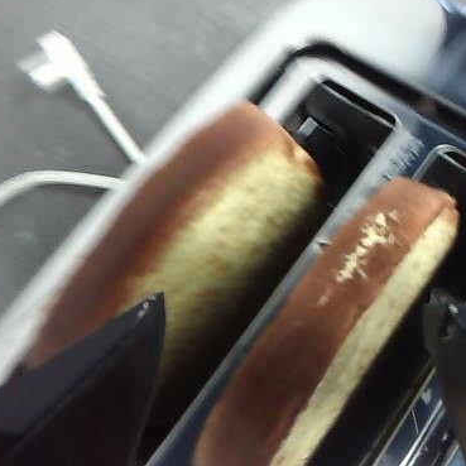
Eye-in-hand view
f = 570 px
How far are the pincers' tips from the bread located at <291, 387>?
1.7 cm
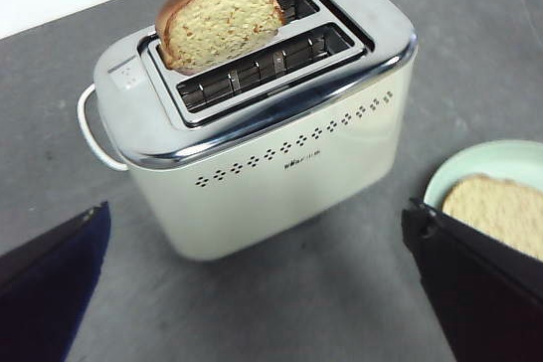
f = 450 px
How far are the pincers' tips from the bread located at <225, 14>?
25.8 cm
